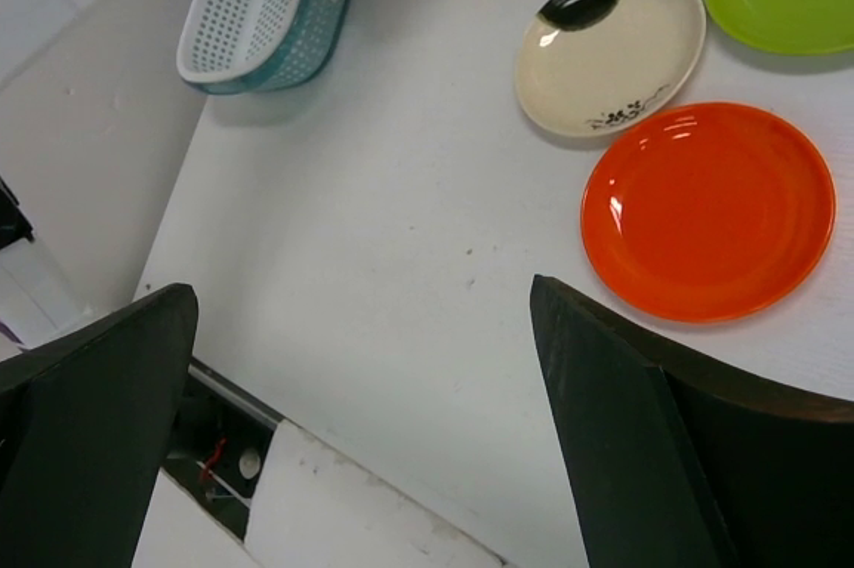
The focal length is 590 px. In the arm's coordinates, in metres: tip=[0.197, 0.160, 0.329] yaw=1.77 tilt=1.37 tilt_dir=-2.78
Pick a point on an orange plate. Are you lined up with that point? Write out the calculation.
Orange plate: pixel (708, 209)
Going straight down, the gripper lands at: (680, 406)
Gap right in the image ≈ 0.045 m
Gap up in the image ≈ 0.118 m
Image right, in the arm's axes = (cos(yaw), sin(yaw)) = (cos(1.77), sin(1.77)) = (-0.198, 0.980)
Image up, in the arm's axes = (-sin(yaw), cos(yaw)) = (-0.980, -0.198)
Move = gap right * image right + gap up * image up = 0.045 * (-0.198, 0.980) + 0.118 * (-0.980, -0.198) = (-0.125, 0.021) m
New position = tip + move = (0.197, 0.160) + (-0.125, 0.021) = (0.072, 0.181) m
Length of the move = sqrt((-0.125)^2 + 0.021^2) = 0.127 m
Lined up (within 0.02 m)? 0.127 >= 0.02, so no
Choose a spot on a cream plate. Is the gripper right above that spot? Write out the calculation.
Cream plate: pixel (612, 46)
Going straight down, the gripper lands at: (680, 406)
Gap right in the image ≈ 0.010 m, ignoring height (the point only appears left of the landing spot because of the viewpoint)
Gap up in the image ≈ 0.272 m
Image right, in the arm's axes = (cos(yaw), sin(yaw)) = (cos(1.77), sin(1.77)) = (-0.198, 0.980)
Image up, in the arm's axes = (-sin(yaw), cos(yaw)) = (-0.980, -0.198)
Move = gap right * image right + gap up * image up = 0.010 * (-0.198, 0.980) + 0.272 * (-0.980, -0.198) = (-0.269, -0.044) m
New position = tip + move = (0.197, 0.160) + (-0.269, -0.044) = (-0.072, 0.116) m
Length of the move = sqrt((-0.269)^2 + (-0.044)^2) = 0.273 m
Lined up (within 0.02 m)? 0.273 >= 0.02, so no
